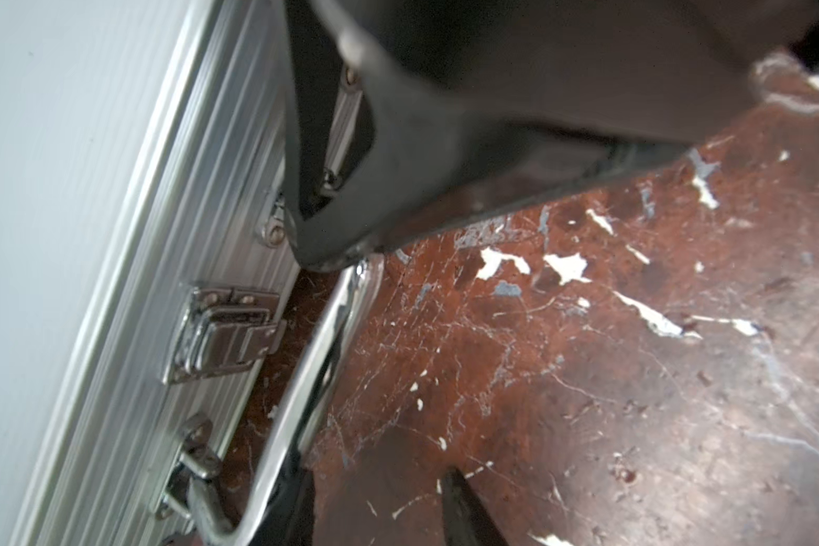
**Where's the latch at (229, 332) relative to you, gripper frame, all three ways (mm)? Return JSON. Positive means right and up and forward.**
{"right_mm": -42, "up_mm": 31, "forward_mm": 24}

